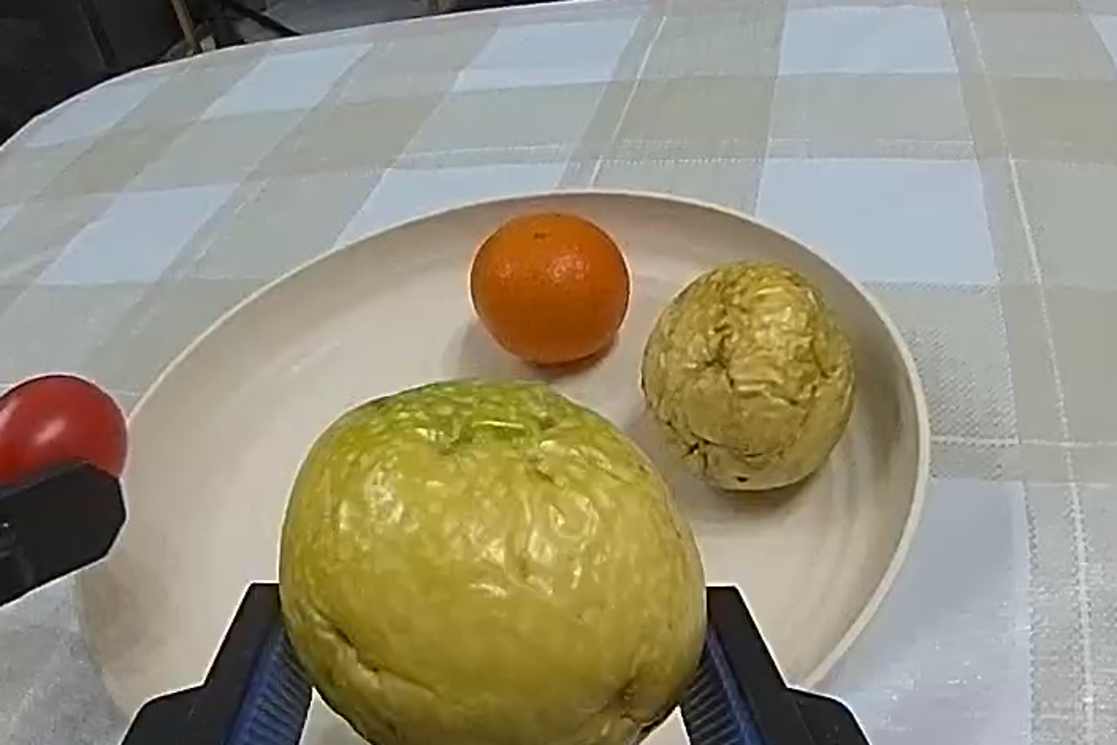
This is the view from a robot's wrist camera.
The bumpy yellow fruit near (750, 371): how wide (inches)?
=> 1.7 inches
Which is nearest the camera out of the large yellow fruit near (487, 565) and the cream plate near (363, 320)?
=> the large yellow fruit
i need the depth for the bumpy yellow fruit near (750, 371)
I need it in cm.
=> 19.0 centimeters
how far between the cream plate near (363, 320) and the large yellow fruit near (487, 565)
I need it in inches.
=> 8.2 inches
